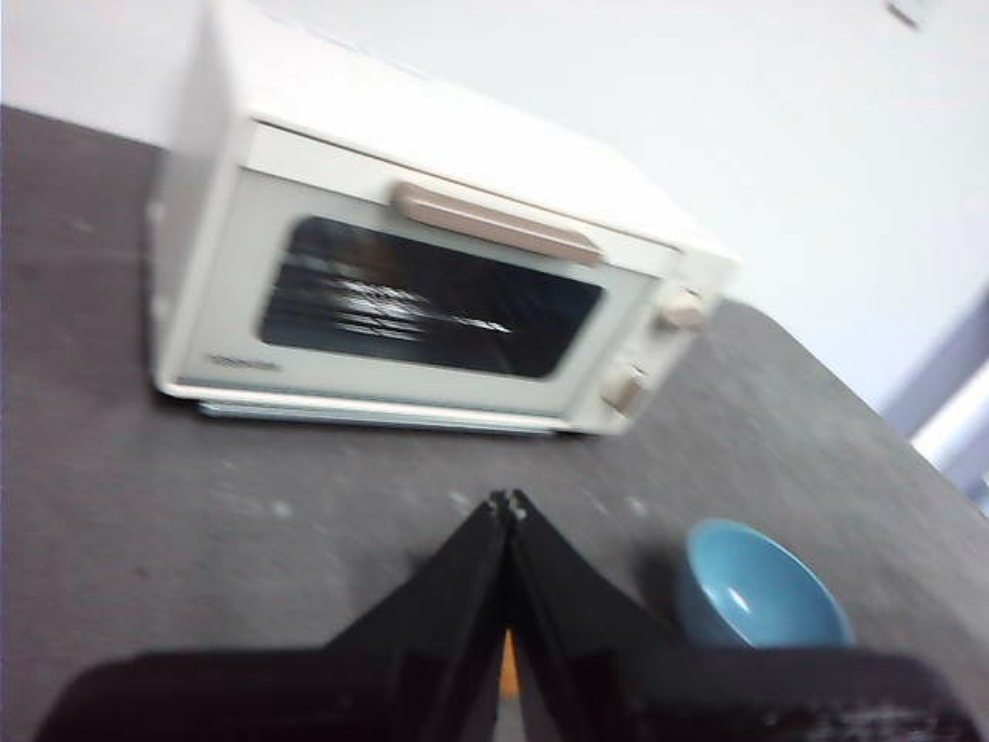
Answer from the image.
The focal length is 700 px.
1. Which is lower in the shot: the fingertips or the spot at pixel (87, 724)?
In the shot, the spot at pixel (87, 724) appears lower than the fingertips.
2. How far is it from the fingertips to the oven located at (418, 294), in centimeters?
The fingertips are 32.3 centimeters from the oven located at (418, 294).
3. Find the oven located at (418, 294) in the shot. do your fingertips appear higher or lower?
The fingertips are lower in the shot.
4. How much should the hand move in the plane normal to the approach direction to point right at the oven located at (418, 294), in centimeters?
The sideways and vertical offset from the gripper's axis to the oven located at (418, 294) is 5.5 centimeters to the left and 3.5 centimeters down.
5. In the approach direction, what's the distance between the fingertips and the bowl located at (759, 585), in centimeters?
Estimated 32.2 centimeters.
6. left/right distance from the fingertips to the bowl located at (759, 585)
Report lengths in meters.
Roughly 0.184 meters to the right.
